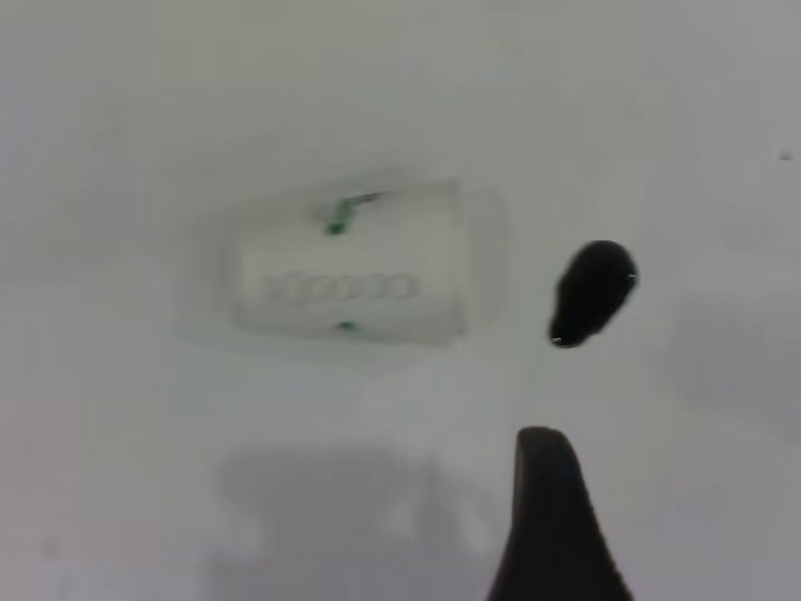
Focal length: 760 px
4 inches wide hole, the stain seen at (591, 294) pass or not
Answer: Yes.
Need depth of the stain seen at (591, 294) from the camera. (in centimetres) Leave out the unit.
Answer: 46.0
